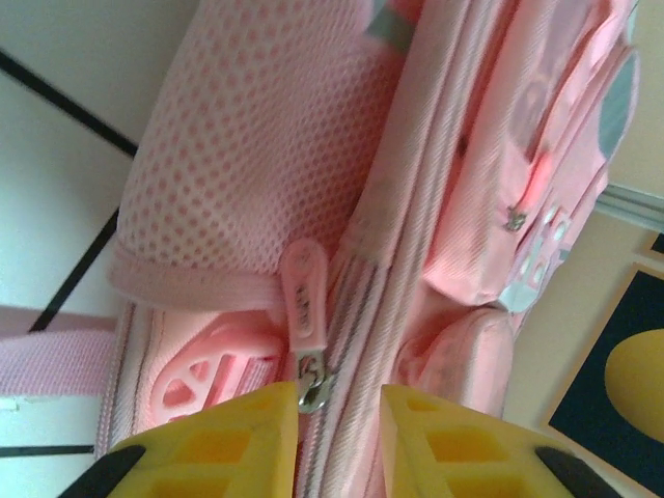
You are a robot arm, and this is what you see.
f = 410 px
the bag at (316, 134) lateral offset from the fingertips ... 5 millimetres left.
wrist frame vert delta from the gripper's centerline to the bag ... 52 millimetres up.
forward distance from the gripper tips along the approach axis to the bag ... 42 millimetres.
